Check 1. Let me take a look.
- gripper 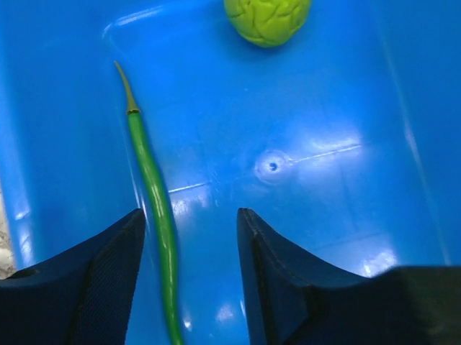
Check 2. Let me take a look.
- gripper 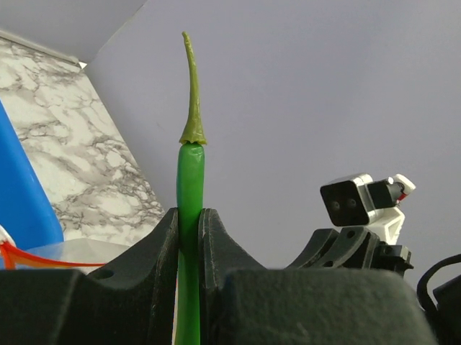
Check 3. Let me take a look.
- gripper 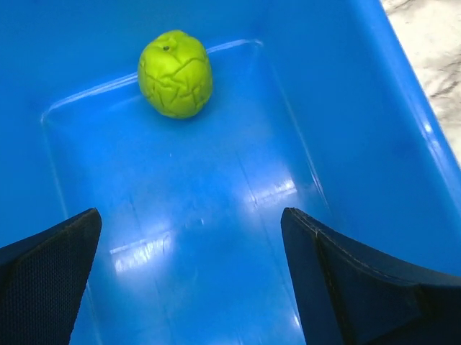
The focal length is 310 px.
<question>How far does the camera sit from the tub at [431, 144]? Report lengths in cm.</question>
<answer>18.3 cm</answer>
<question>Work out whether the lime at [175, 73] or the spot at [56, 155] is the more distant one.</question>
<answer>The spot at [56, 155]</answer>
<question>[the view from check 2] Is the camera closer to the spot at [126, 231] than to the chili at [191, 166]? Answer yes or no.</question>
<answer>No</answer>
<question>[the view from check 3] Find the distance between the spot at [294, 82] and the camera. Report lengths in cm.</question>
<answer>29.6 cm</answer>
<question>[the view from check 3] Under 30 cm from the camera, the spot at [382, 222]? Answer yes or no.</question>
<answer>Yes</answer>
